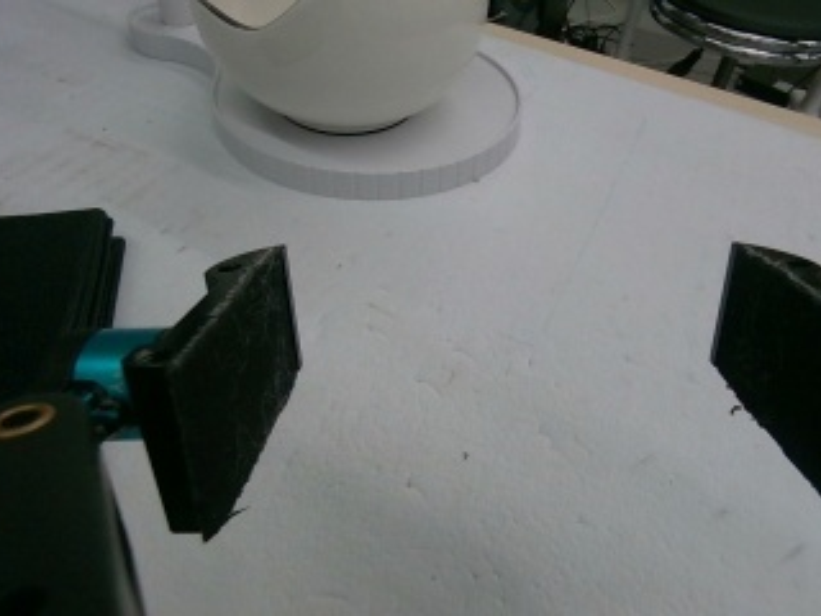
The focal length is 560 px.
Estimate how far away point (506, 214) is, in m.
0.26
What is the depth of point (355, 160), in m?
0.26
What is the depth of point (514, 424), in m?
0.18
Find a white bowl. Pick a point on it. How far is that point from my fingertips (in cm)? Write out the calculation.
Where the fingertips would meet: pixel (505, 340), depth ≈ 11.2 cm
White bowl: pixel (347, 62), depth ≈ 22.3 cm
Forward = object depth - fingertip depth = 22.3 - 11.2 = 11.1 cm
Right of the fingertips ≈ -5.4 cm
Down from the fingertips ≈ -10.4 cm
Total distance = sqrt(forward^2 + right^2 + down^2) = sqrt(11.1^2 + (-5.4)^2 + (-10.4)^2) = 16.1 cm
